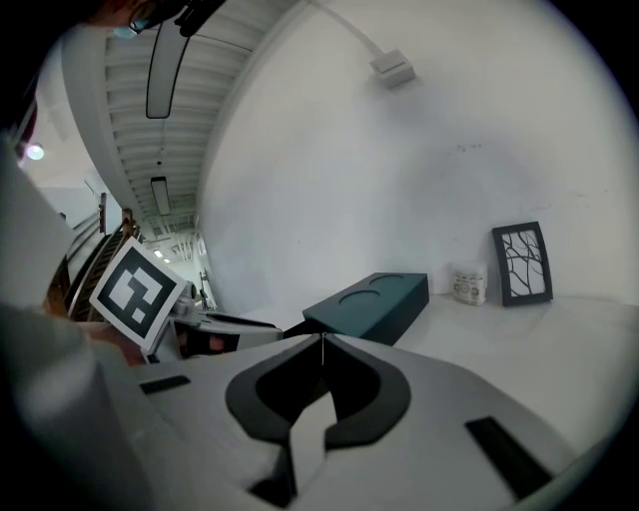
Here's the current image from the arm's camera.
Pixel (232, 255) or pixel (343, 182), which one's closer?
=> Pixel (343, 182).
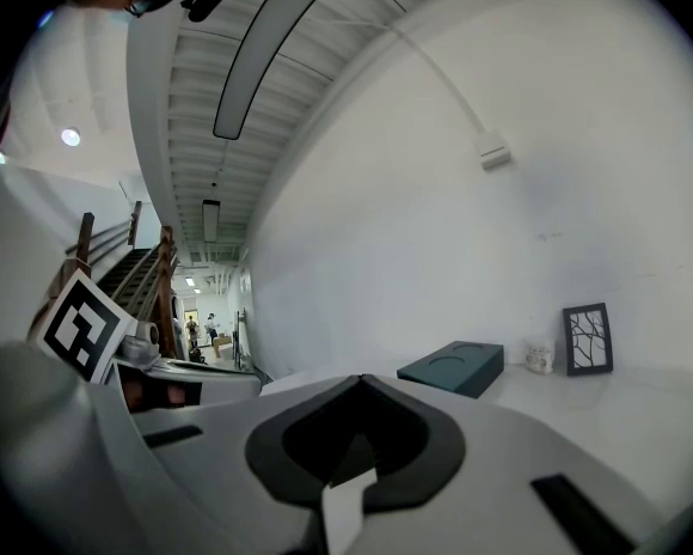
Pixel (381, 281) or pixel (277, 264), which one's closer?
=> Pixel (381, 281).
